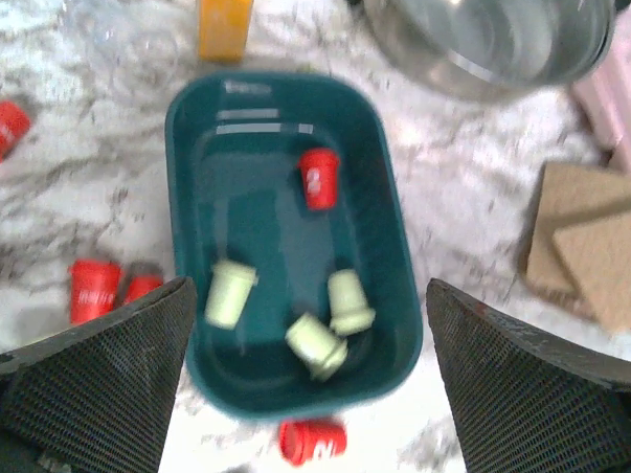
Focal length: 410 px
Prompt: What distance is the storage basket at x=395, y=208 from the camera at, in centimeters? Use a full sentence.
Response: The storage basket at x=395, y=208 lies at roughly 31.0 centimeters from the camera.

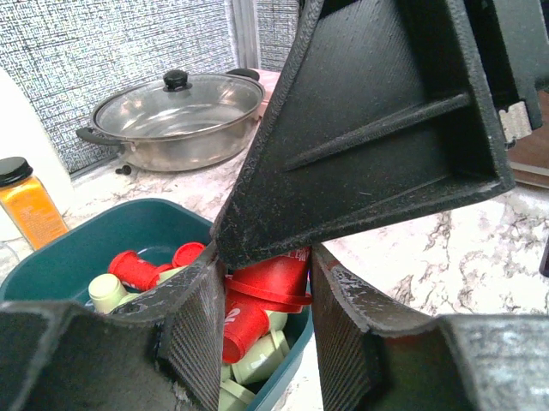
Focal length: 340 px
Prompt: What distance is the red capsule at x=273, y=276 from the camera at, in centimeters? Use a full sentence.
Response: The red capsule at x=273, y=276 lies at roughly 12.1 centimeters from the camera.

